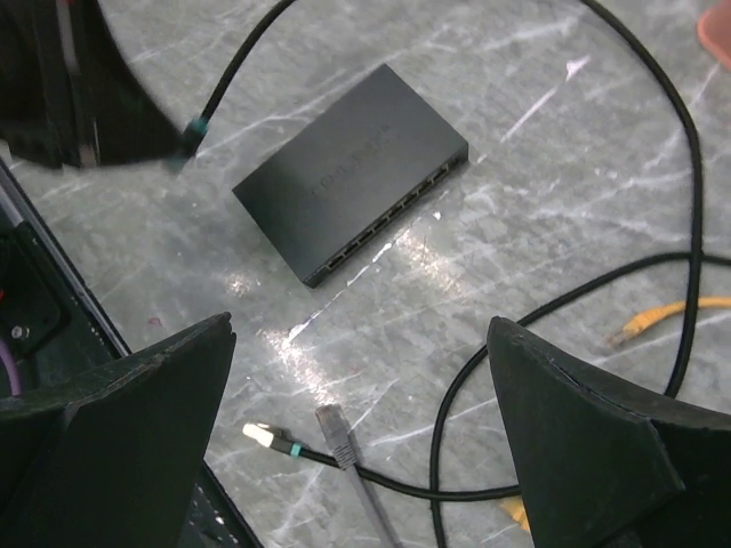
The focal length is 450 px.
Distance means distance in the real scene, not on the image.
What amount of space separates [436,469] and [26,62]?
31.6 centimetres

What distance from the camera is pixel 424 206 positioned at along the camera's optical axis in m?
0.347

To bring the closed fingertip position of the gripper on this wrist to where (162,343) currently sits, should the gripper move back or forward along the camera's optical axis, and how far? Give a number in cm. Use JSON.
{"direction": "back", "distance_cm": 3.4}

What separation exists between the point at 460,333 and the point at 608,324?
9.9cm

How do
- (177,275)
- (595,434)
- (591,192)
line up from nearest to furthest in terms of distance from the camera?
(595,434) < (591,192) < (177,275)

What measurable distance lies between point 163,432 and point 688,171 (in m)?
0.362

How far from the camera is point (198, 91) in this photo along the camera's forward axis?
1.361 feet

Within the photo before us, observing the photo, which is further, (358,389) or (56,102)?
(358,389)

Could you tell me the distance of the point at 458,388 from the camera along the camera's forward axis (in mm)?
311

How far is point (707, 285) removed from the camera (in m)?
0.297

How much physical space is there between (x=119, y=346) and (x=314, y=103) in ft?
0.862

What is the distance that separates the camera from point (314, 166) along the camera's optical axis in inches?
13.55

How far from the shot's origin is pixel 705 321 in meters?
0.292

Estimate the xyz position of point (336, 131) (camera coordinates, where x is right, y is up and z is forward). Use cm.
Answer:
(-2.9, 10.9, 34.7)

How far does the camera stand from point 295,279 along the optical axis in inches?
13.91

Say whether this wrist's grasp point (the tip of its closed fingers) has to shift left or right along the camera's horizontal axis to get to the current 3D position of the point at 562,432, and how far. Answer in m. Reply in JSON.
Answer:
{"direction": "right", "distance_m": 0.043}

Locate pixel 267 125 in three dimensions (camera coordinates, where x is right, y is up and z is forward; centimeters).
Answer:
(-9.3, 12.9, 39.1)

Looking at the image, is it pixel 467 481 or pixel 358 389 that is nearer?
pixel 467 481

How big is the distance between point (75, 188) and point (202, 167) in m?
0.131

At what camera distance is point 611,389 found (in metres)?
0.084

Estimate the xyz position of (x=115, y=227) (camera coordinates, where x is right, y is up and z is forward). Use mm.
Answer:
(-230, 40, 398)

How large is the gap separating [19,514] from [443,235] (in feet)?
0.982

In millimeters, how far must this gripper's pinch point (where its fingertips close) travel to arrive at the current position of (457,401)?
186

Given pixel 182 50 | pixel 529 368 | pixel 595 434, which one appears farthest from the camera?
pixel 182 50

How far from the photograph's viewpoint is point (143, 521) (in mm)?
94

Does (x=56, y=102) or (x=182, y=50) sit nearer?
(x=56, y=102)

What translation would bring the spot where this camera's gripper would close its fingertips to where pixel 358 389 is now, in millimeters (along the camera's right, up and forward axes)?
(-6, -66, 175)
